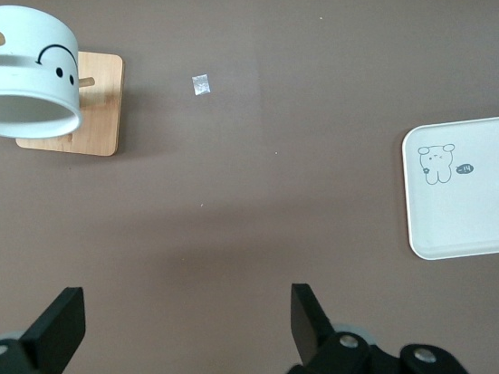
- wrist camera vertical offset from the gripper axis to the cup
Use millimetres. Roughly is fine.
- 112 mm up in the tool frame.
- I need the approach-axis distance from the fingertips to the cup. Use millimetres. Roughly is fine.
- The cup: 120 mm.
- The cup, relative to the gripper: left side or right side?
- Should be left.
